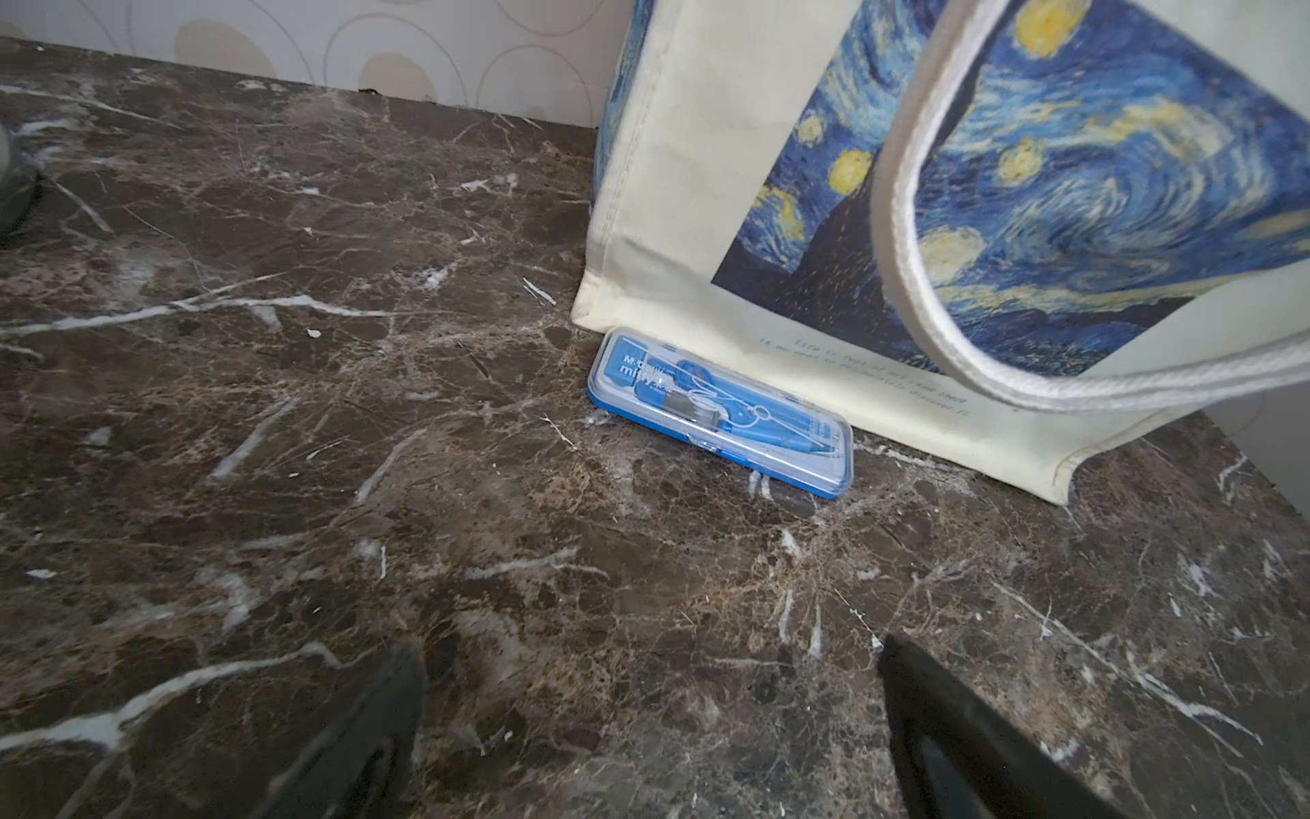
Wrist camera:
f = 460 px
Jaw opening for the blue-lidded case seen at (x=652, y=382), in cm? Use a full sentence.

The estimated width of the blue-lidded case seen at (x=652, y=382) is 4.9 cm.

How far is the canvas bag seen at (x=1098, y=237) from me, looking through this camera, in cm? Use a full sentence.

In camera coordinates, the canvas bag seen at (x=1098, y=237) has a depth of 17.4 cm.

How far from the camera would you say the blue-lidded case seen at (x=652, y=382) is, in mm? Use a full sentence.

The distance from the camera to the blue-lidded case seen at (x=652, y=382) is 254 mm.

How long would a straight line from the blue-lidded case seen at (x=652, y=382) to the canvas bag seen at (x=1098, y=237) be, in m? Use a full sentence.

Taking depth into account, the blue-lidded case seen at (x=652, y=382) and the canvas bag seen at (x=1098, y=237) are 0.193 m apart.

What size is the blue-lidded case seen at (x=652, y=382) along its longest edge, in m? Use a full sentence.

At its longest, the blue-lidded case seen at (x=652, y=382) measures roughly 0.157 m.

